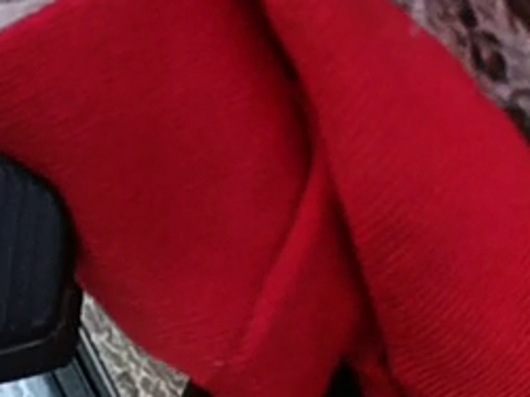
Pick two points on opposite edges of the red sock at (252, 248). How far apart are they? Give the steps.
Real size ≈ 4.3 cm
Edges: (124, 329), (488, 102)
Size in the image = √((488 − 124)² + (329 − 102)²) = 429 px
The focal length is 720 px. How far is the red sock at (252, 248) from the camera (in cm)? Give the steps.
Distance from the camera = focal length × real size ÷ size in the image = 720 × 4.3 ÷ 429 = 7.2 cm
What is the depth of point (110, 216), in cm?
6.8
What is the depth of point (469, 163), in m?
0.06
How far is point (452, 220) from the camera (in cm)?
6.1
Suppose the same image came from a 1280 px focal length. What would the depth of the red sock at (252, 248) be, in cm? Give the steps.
Distance from the camera = focal length × real size ÷ size in the image = 1280 × 4.3 ÷ 429 = 12.8 cm
